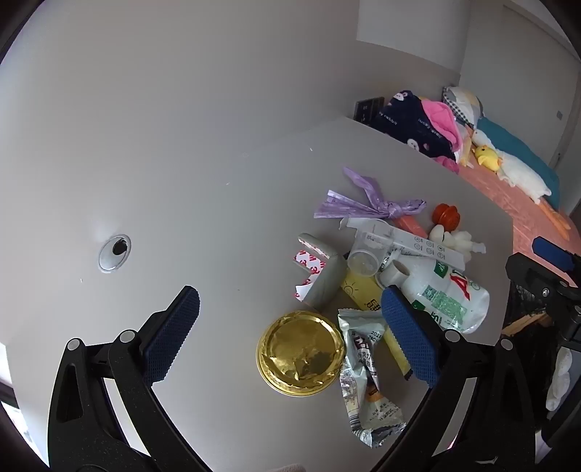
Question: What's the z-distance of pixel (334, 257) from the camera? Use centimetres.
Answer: I'd estimate 20.1 centimetres.

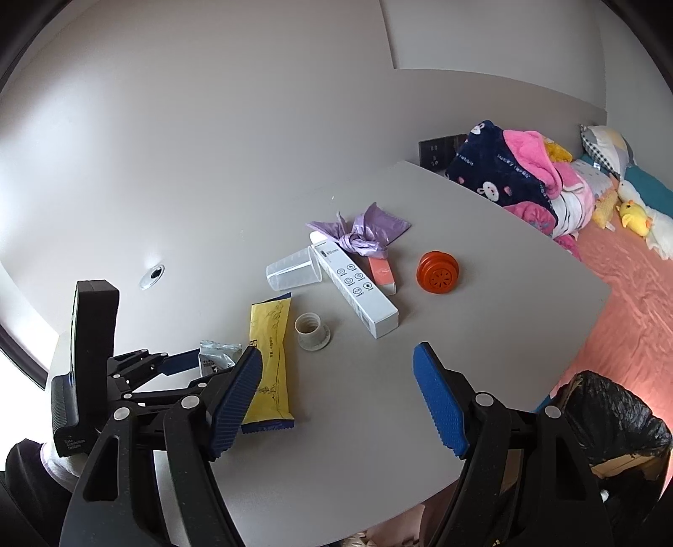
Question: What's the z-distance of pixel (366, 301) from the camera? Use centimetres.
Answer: I'd estimate 23.7 centimetres.

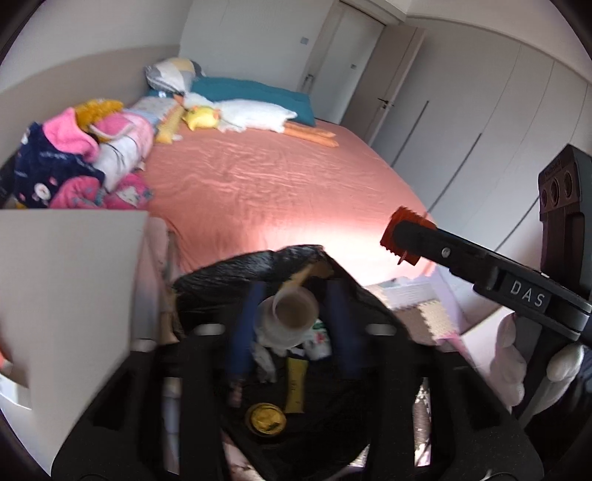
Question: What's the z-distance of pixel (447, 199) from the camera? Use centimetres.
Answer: I'd estimate 172.0 centimetres.

